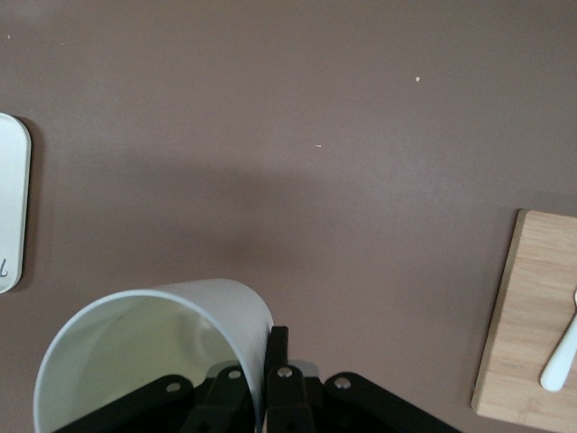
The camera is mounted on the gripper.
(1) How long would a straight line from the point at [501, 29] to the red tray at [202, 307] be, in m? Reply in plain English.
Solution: This photo doesn't show any red tray.
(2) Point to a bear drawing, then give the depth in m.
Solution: I don't see a bear drawing.
